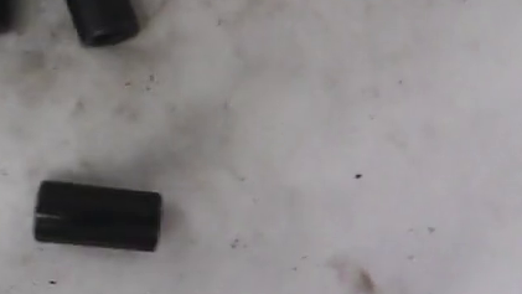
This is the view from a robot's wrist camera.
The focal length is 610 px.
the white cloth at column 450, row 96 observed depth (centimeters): 22
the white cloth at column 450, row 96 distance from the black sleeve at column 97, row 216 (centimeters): 13
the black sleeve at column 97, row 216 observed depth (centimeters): 17
